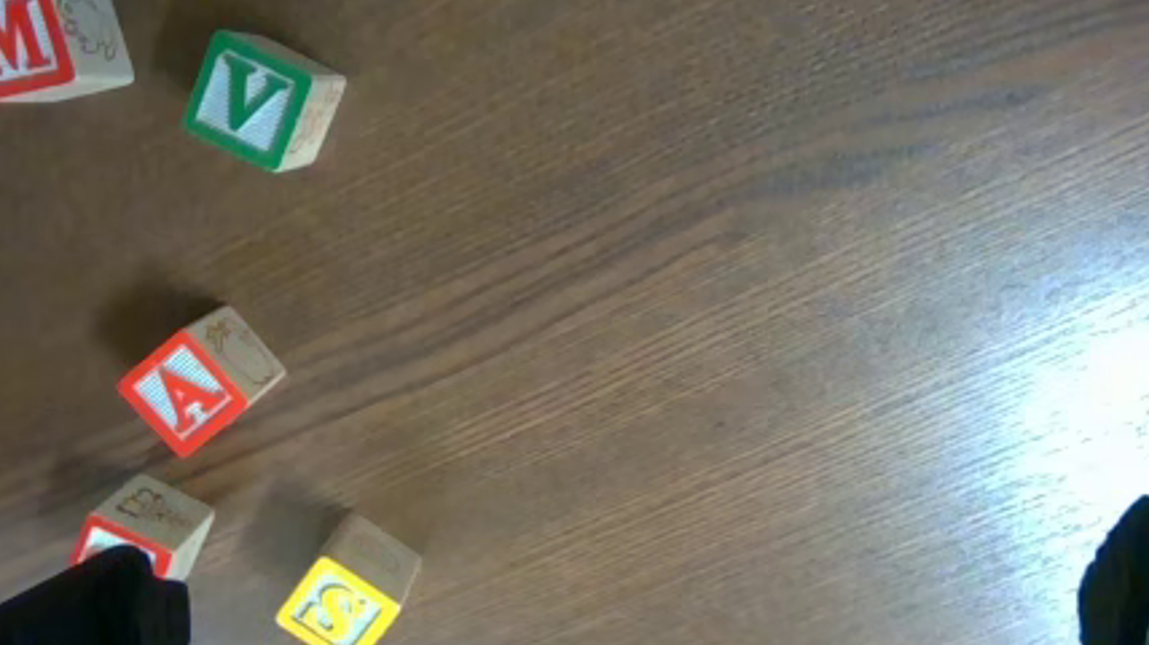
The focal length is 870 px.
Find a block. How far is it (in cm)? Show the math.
Position in the image: (264, 98)
Endpoints: (239, 157), (286, 48)
Apparent size = √((286 − 239)² + (157 − 48)²) = 119 px
Actual size ≈ 3.3 cm
Depth = focal length × actual size / apparent size = 870 × 3.3 / 119 = 24.1 cm
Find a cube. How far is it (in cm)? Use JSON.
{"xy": [38, 33], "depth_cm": 23.7}
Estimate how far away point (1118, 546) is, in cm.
8.9
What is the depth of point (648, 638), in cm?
30.8
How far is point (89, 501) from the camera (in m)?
0.303
